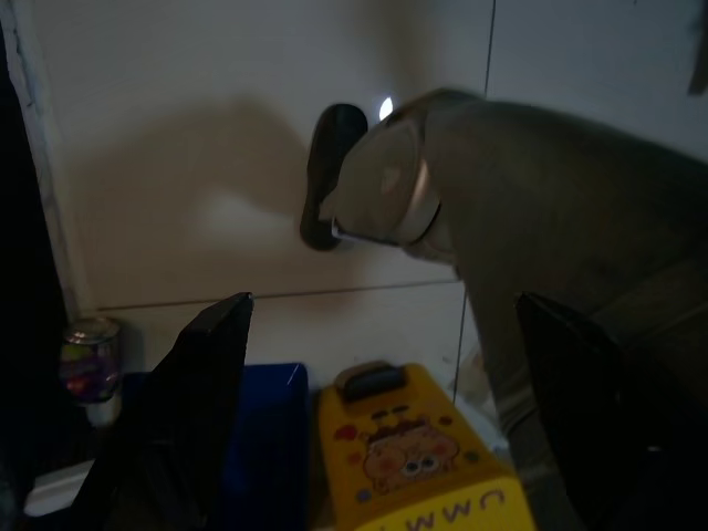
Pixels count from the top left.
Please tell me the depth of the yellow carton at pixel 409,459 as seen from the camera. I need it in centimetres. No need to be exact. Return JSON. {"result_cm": 53}
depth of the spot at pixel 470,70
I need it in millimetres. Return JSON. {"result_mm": 582}
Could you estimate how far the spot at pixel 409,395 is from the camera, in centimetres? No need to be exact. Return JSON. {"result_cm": 65}
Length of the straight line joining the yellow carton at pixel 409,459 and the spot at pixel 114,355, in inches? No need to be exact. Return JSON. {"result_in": 15}
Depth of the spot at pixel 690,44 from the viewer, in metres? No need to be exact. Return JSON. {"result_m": 0.65}
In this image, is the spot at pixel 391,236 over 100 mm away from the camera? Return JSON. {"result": true}
